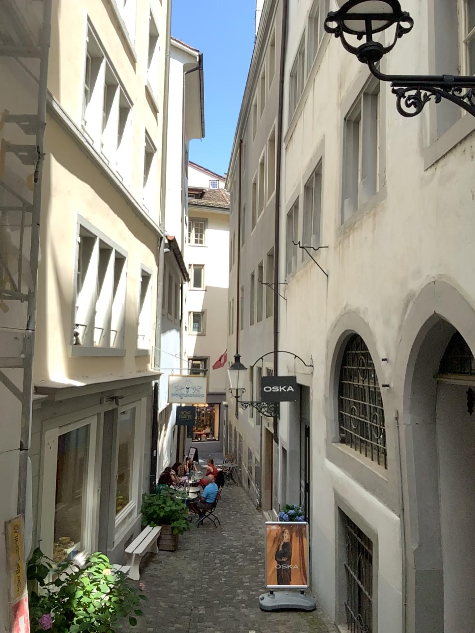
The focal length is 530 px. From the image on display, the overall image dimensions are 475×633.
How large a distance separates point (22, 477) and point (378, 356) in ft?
10.5

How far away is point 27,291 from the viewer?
3125 millimetres

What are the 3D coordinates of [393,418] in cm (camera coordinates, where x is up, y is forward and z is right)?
(-91, 470, 137)

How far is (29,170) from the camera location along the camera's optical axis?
293 cm

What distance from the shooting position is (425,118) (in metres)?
4.10

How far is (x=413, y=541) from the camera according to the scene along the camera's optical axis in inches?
178

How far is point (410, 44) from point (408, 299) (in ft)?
7.14

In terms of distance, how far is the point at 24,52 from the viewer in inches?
123

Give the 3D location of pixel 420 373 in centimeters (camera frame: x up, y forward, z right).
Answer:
(-49, 445, 153)

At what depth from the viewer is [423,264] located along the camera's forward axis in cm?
412

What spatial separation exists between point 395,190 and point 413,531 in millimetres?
2958

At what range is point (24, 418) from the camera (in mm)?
3209

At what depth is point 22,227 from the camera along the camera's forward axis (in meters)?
3.00

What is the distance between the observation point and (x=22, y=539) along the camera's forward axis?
10.5ft

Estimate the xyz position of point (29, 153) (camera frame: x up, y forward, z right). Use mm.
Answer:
(887, 2914, -1147)
